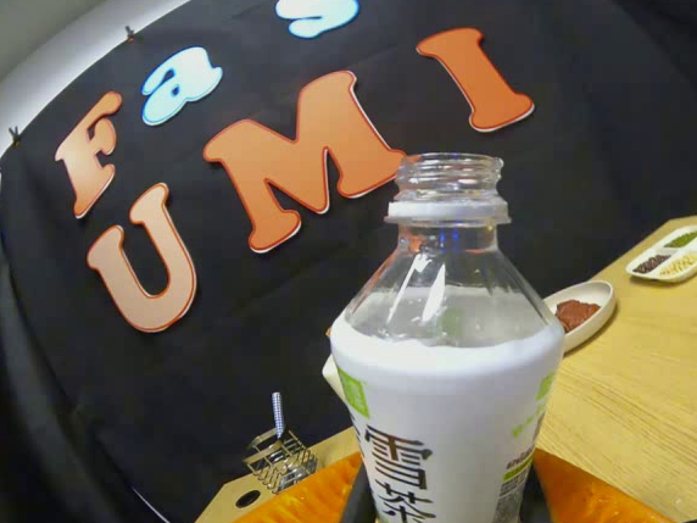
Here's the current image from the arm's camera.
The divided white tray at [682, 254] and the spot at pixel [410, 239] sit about 552 millimetres from each other.
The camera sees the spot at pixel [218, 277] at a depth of 711 millimetres.
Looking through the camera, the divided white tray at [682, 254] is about 416 millimetres away.
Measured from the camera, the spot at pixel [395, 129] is 685 millimetres away.
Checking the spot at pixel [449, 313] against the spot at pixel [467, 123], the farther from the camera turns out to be the spot at pixel [467, 123].
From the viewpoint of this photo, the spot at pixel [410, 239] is 93 millimetres away.
